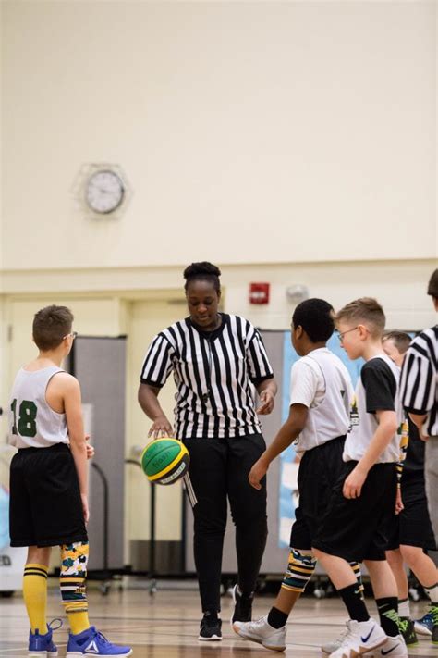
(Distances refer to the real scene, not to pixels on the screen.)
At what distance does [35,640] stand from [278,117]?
9643 millimetres

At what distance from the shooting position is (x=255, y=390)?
11023 mm

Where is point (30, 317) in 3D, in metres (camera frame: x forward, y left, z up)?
(19.31, 1.66, 0.10)

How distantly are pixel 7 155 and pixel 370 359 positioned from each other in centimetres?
1094

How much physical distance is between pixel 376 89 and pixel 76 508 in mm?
9332

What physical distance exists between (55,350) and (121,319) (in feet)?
32.2

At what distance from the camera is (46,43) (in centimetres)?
1909

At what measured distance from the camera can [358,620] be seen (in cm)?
824

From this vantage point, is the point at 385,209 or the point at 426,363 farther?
the point at 385,209

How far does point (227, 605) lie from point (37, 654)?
20.4 feet

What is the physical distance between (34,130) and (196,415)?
9.28m

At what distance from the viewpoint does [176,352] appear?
10273mm

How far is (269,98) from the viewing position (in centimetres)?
1809

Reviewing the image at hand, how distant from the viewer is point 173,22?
1852cm

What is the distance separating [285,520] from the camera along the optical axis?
1655 cm

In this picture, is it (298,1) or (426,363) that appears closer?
(426,363)

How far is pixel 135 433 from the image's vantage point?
19156 millimetres

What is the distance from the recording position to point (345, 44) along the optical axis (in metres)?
17.7

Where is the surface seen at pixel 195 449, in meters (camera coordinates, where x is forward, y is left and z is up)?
(10.02, 0.11, -0.55)

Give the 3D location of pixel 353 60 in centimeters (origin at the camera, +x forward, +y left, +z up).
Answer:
(1770, -108, 215)
